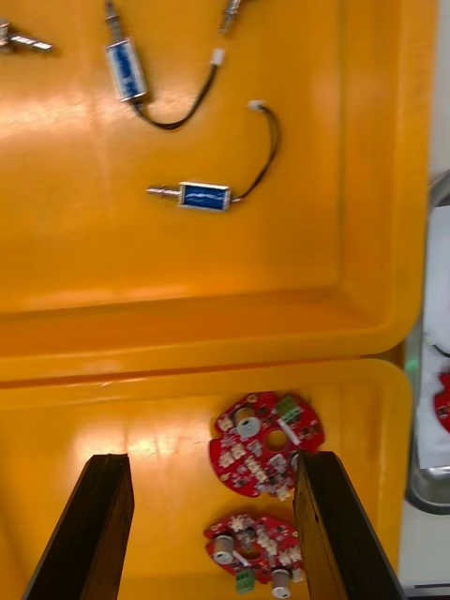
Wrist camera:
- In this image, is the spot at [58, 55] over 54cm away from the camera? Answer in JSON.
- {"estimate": false}
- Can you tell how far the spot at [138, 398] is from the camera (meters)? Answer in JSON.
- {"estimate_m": 0.212}
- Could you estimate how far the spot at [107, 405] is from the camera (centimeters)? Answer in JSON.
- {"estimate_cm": 28.8}
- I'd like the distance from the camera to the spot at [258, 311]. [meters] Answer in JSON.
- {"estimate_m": 0.233}
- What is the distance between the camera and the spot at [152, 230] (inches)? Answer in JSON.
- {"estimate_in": 9.8}
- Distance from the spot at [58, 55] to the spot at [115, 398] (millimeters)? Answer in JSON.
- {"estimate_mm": 206}
